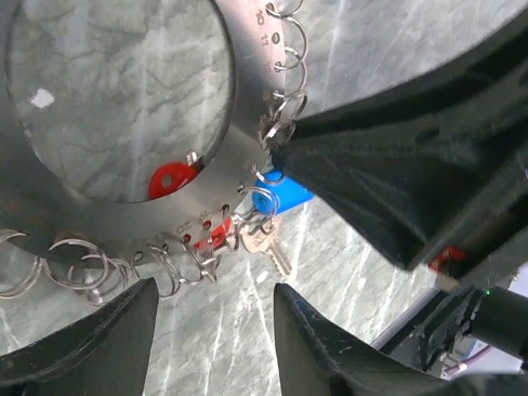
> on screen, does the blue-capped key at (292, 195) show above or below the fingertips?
above
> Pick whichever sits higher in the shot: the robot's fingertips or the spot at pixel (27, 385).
the robot's fingertips
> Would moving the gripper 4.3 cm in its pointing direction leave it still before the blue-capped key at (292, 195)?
yes
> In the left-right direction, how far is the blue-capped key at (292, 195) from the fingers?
right: 3.7 cm
